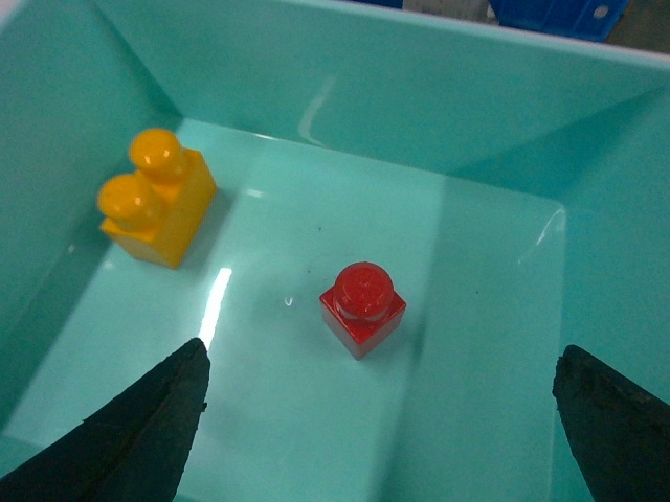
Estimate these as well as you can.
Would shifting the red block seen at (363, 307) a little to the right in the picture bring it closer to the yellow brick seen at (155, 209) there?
no

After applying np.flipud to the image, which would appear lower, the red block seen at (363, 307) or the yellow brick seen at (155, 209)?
the yellow brick

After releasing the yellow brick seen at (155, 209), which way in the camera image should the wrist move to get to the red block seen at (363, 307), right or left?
right

